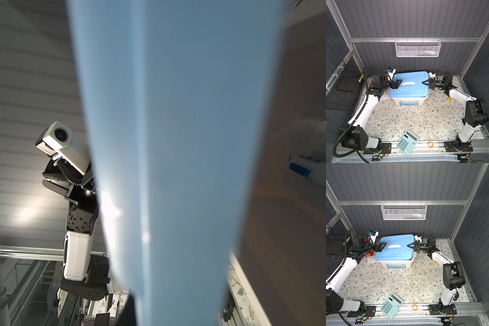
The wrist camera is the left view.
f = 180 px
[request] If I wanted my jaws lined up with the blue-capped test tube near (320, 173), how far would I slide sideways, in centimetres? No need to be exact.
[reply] Just about 22 cm right.
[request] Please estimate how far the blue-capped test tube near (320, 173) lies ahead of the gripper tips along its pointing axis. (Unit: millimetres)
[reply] About 156 mm, forward only.
